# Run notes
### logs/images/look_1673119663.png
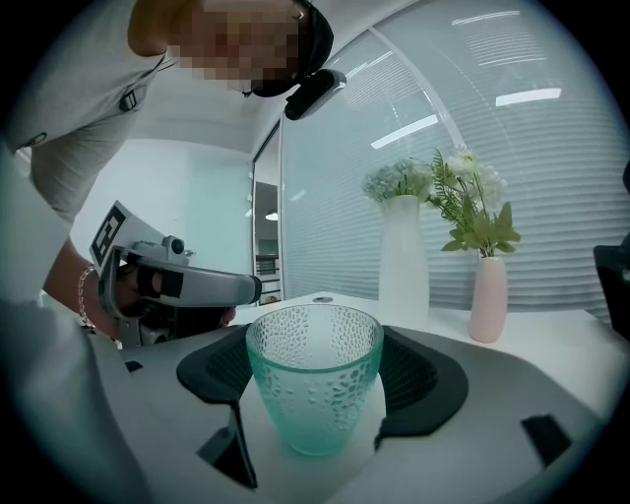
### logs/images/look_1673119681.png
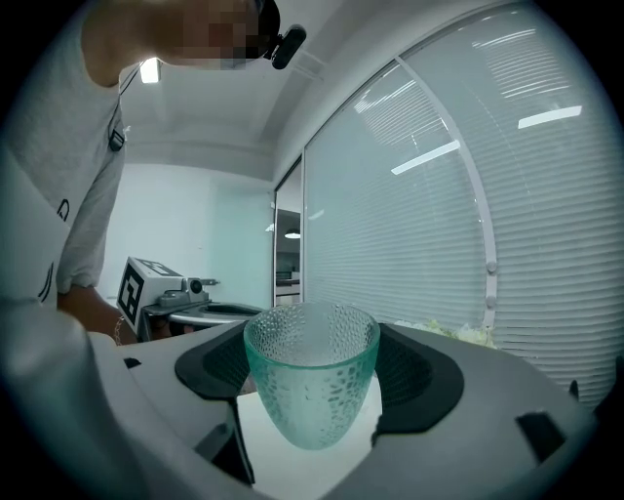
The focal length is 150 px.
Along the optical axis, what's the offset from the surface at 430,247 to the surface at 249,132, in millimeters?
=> Roughly 1589 mm
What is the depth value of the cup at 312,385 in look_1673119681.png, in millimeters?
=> Roughly 55 mm
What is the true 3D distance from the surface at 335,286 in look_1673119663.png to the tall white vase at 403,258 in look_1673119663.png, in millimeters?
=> Roughly 527 mm
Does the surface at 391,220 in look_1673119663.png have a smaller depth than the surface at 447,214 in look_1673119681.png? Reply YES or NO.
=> YES
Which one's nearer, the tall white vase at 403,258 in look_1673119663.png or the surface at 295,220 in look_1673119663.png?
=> The tall white vase at 403,258 in look_1673119663.png
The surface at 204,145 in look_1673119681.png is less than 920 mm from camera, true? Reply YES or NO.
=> NO
